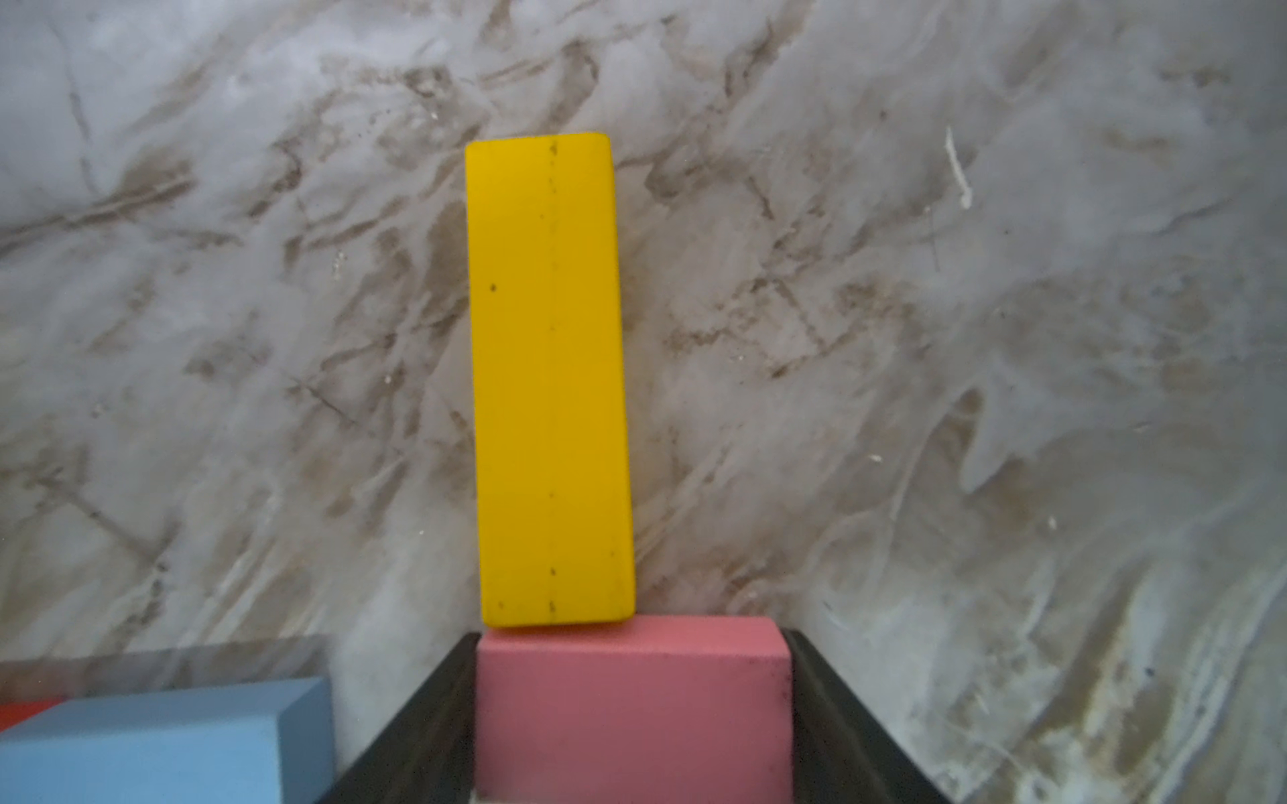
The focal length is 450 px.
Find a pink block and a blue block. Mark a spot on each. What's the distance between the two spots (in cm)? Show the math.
Pink block: pixel (641, 710), depth ≈ 8.2 cm
Blue block: pixel (238, 744), depth ≈ 8.6 cm
Offset across the image ≈ 7.7 cm
Depth offset = 8.6 − 8.2 = 0.4 cm
Distance = √(offset across the image² + depth offset²) = √(7.7² + 0.4²) = 7.7 cm
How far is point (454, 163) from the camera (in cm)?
10.6
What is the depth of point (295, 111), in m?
0.107
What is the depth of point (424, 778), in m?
0.068
